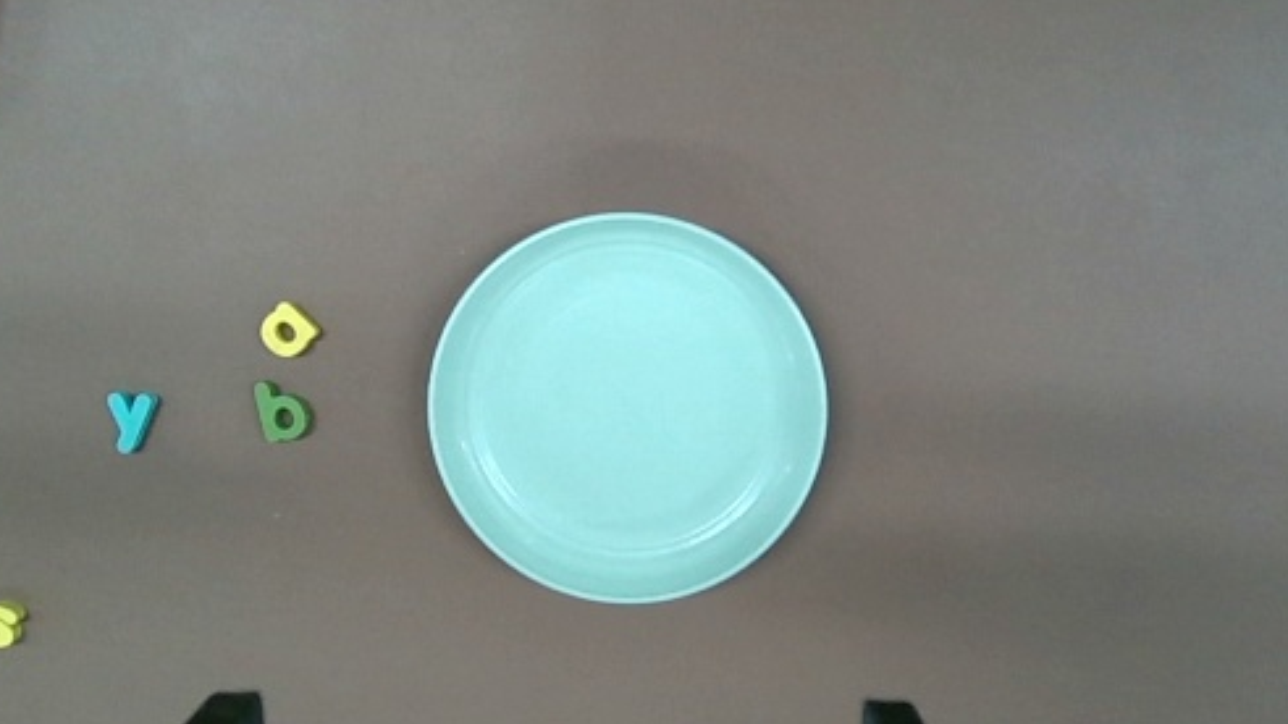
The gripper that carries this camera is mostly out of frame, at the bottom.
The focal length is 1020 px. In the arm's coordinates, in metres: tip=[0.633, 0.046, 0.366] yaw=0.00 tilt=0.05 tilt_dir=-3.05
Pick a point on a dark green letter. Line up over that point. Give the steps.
Dark green letter: pixel (281, 413)
Spot straight below the gripper: (647, 384)
Gap right in the picture ~ -0.196 m
Gap up in the picture ~ -0.015 m
Picture right, in the arm's axes = (cos(yaw), sin(yaw)) = (cos(0.00), sin(0.00)) = (1.000, 0.000)
Picture up, in the arm's axes = (-sin(yaw), cos(yaw)) = (0.000, 1.000)
Move = gap right * picture right + gap up * picture up = -0.196 * (1.000, 0.000) + (-0.015) * (0.000, 1.000) = (-0.196, -0.015) m
Target = tip + move = (0.633, 0.046) + (-0.196, -0.015) = (0.437, 0.031) m
Distance to move = sqrt((-0.196)**2 + (-0.015)**2) = 0.197 m
Lined up before the move (within 0.02 m)? 0.197 >= 0.02, so no
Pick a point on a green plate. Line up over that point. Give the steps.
Green plate: pixel (628, 405)
Spot straight below the gripper: (647, 384)
Gap right in the picture ~ -0.010 m
Gap up in the picture ~ -0.011 m
Picture right, in the arm's axes = (cos(yaw), sin(yaw)) = (cos(0.00), sin(0.00)) = (1.000, 0.000)
Picture up, in the arm's axes = (-sin(yaw), cos(yaw)) = (0.000, 1.000)
Move = gap right * picture right + gap up * picture up = -0.010 * (1.000, 0.000) + (-0.011) * (0.000, 1.000) = (-0.010, -0.011) m
Target = tip + move = (0.633, 0.046) + (-0.010, -0.011) = (0.623, 0.035) m
Distance to move = sqrt((-0.010)**2 + (-0.011)**2) = 0.015 m
Lined up before the move (within 0.02 m)? 0.015 < 0.02, so yes
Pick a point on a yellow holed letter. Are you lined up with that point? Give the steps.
Yellow holed letter: pixel (287, 329)
Spot straight below the gripper: (647, 384)
Gap right in the picture ~ -0.190 m
Gap up in the picture ~ 0.030 m
Picture right, in the arm's axes = (cos(yaw), sin(yaw)) = (cos(0.00), sin(0.00)) = (1.000, 0.000)
Picture up, in the arm's axes = (-sin(yaw), cos(yaw)) = (0.000, 1.000)
Move = gap right * picture right + gap up * picture up = -0.190 * (1.000, 0.000) + 0.030 * (0.000, 1.000) = (-0.190, 0.030) m
Target = tip + move = (0.633, 0.046) + (-0.190, 0.030) = (0.443, 0.076) m
Distance to move = sqrt((-0.190)**2 + 0.030**2) = 0.192 m
Lined up (within 0.02 m)? 0.192 >= 0.02, so no
